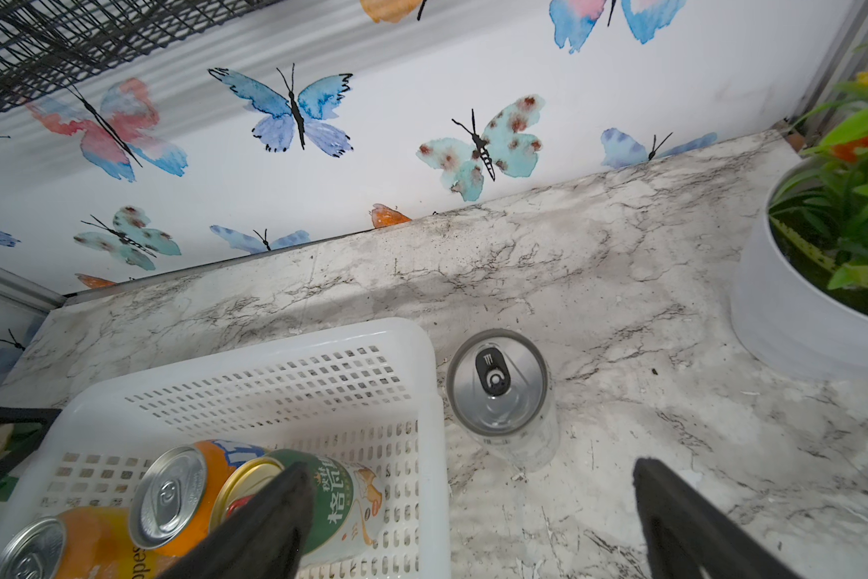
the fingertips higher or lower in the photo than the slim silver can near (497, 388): lower
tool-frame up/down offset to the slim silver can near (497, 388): 0.03 m down
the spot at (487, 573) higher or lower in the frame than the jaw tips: lower
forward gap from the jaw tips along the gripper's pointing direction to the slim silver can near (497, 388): 0.07 m
